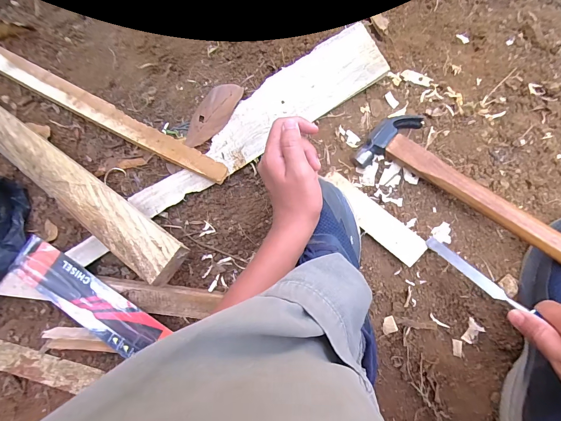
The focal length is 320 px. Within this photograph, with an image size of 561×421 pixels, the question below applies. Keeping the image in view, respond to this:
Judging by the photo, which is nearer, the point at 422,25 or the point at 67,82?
the point at 67,82

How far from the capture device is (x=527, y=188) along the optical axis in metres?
0.40

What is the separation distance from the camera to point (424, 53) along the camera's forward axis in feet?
1.63

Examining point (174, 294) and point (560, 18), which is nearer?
point (174, 294)

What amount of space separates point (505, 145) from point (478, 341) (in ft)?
0.83

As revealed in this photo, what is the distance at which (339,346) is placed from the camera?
0.665 feet

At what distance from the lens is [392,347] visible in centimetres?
43.0

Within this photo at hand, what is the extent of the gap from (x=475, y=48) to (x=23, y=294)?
31.94 inches

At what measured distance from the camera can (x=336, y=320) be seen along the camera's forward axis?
205 millimetres

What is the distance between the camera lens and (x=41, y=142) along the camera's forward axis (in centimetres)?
44.3

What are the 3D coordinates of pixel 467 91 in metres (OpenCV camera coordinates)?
(0.273, -0.174, 0.464)

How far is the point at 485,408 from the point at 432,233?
0.21 meters

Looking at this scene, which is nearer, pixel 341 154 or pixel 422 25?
pixel 341 154

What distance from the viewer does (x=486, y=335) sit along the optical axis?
39.0 cm

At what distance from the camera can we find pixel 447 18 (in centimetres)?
57.5

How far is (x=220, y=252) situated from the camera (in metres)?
0.48

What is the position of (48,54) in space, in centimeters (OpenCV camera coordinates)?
(-36.0, -24.3, 49.5)

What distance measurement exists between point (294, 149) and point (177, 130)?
234mm

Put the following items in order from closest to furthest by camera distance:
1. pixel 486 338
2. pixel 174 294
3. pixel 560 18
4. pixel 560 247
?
pixel 560 247 → pixel 486 338 → pixel 174 294 → pixel 560 18

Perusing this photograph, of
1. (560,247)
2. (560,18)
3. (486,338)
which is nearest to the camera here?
(560,247)

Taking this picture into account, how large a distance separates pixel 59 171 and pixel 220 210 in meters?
0.22

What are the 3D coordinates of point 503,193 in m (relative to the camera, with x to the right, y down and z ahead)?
(0.281, -0.022, 0.401)

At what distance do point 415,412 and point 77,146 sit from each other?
2.033 ft
